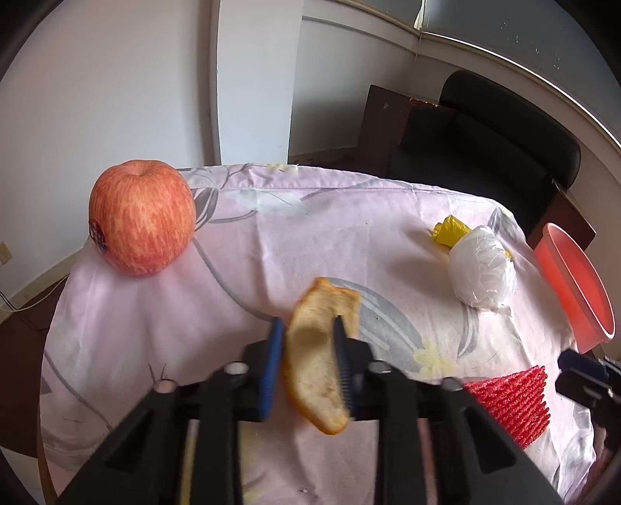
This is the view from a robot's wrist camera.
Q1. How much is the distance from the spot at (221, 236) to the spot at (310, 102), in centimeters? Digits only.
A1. 111.2

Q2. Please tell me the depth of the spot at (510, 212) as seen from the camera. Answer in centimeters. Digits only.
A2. 25.6

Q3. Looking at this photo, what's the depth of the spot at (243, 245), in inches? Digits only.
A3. 6.8

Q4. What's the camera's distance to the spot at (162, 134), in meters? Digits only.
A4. 0.609

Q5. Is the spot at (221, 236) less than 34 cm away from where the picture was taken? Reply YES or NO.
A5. YES

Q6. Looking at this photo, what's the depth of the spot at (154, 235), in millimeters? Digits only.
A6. 120

